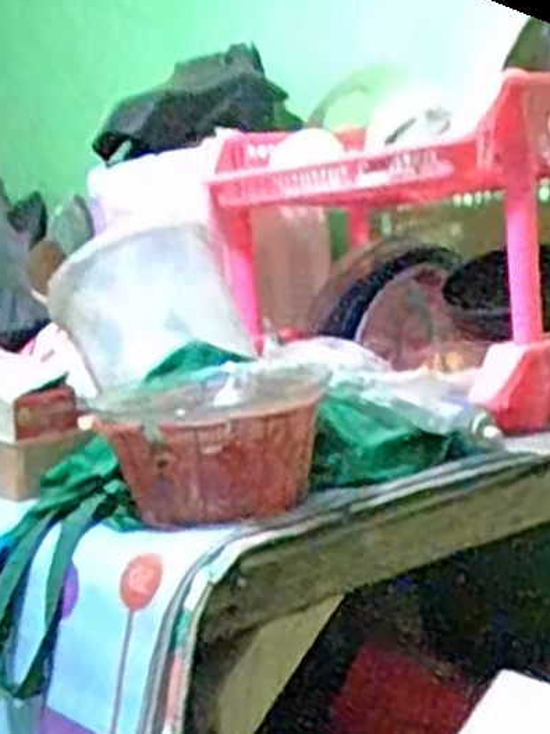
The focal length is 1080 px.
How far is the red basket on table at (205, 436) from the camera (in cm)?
92.3
